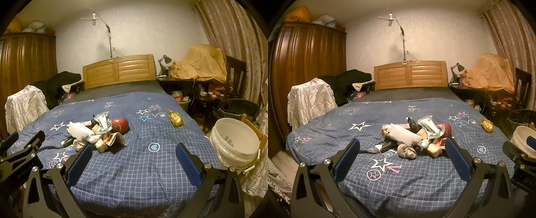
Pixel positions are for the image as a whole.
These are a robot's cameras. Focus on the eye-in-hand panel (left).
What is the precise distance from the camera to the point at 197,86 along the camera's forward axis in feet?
4.249

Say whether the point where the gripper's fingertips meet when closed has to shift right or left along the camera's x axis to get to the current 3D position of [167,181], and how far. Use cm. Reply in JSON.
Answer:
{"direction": "right", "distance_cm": 8.0}

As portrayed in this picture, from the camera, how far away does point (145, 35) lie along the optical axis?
160.4 centimetres

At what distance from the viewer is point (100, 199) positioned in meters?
0.174

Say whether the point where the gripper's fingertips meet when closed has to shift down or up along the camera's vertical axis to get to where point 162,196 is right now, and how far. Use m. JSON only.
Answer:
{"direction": "down", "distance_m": 0.149}

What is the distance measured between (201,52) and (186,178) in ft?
5.867

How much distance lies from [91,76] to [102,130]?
6.481ft

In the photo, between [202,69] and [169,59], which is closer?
[202,69]

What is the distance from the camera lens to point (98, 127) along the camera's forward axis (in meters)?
0.404

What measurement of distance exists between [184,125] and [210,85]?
1.235 m

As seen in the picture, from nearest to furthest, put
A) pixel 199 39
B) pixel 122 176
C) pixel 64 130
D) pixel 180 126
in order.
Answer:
pixel 122 176 → pixel 180 126 → pixel 64 130 → pixel 199 39

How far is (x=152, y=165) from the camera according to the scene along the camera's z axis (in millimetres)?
252

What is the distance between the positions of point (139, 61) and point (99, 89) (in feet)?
3.072

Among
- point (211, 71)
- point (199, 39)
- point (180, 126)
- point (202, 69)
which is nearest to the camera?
point (180, 126)

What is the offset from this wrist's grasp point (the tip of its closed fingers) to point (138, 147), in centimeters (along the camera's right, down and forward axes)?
(1.3, 7.0, 19.9)

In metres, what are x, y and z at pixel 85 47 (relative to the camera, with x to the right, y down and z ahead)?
(-1.078, -1.484, 1.724)

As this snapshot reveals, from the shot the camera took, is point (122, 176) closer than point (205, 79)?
Yes

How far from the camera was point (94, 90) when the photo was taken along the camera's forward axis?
1.733 metres

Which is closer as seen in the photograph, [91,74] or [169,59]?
[169,59]

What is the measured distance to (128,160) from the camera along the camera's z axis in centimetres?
27.9

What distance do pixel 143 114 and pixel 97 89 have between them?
1458 millimetres

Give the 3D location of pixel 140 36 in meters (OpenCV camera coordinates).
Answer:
(0.130, -1.546, 1.620)

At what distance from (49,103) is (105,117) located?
1654 millimetres

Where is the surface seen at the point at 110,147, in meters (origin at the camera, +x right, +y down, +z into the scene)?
(-0.084, 0.119, 0.345)

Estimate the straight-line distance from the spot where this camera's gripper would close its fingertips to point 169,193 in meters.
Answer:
0.170

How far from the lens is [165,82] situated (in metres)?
1.408
